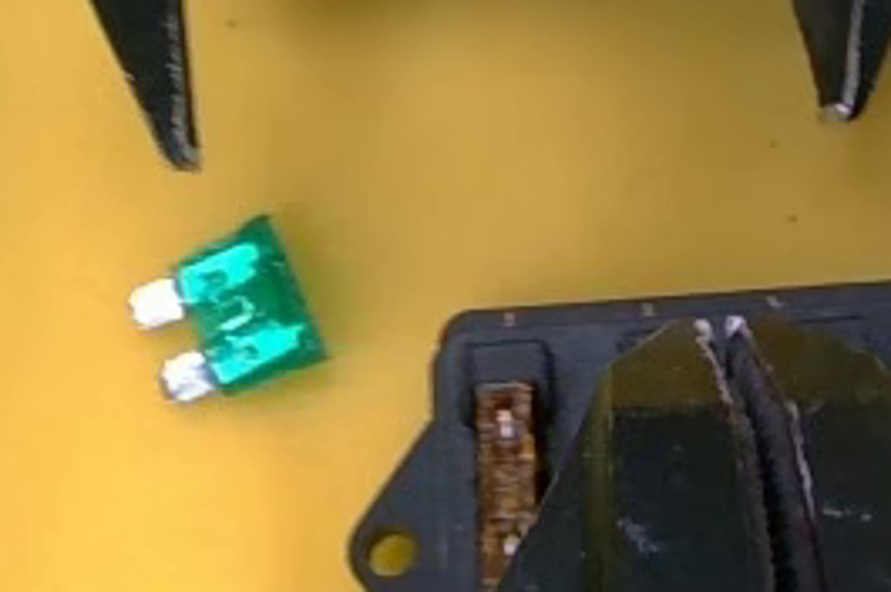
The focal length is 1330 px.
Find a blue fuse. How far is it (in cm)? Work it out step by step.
Pixel: (240, 290)
Edge pixels: (196, 255), (251, 385)
Size in the image = sqrt((251 - 196)**2 + (385 - 255)**2) = 141 px
Physical size ~ 1.6 cm
Distance from the camera = focal length * physical size / size in the image = 1330 * 1.6 / 141 = 15.1 cm
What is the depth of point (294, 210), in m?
0.154
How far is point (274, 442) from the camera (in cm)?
14.4
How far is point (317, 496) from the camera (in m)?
0.142
